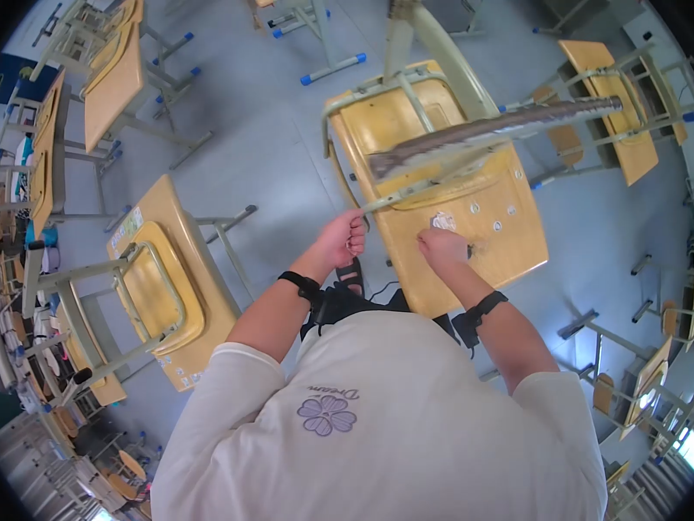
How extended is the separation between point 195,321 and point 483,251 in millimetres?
746

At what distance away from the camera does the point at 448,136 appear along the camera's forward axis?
16.4 cm

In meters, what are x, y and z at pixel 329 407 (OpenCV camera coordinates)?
(-0.016, 0.128, 0.207)

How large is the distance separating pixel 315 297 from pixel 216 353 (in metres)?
0.196

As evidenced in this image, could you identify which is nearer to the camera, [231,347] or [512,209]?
[231,347]

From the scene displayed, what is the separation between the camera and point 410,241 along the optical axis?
0.585 metres

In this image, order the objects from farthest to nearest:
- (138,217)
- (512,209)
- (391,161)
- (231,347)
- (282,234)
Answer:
(282,234)
(138,217)
(512,209)
(231,347)
(391,161)

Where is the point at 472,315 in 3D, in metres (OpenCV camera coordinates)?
(0.216, 0.094, 0.417)

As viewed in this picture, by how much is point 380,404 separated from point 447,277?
32.0 cm

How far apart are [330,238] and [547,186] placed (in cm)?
154.7

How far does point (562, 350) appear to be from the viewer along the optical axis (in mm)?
1511

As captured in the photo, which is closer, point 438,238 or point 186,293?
point 438,238

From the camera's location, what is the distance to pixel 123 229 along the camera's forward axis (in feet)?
2.078

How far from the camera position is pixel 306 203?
4.415ft

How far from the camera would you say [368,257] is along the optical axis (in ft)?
4.618

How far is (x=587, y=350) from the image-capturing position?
140.0 cm

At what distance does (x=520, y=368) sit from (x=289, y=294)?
384 millimetres

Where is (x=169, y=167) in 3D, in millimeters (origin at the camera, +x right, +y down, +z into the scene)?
(-1156, -603, 1379)

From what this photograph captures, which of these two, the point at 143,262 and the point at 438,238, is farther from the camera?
the point at 143,262

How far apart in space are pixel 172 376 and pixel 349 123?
36.32 inches

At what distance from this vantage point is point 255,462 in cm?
15.1

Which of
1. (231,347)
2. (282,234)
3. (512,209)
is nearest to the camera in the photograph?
(231,347)

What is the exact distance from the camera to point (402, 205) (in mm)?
569
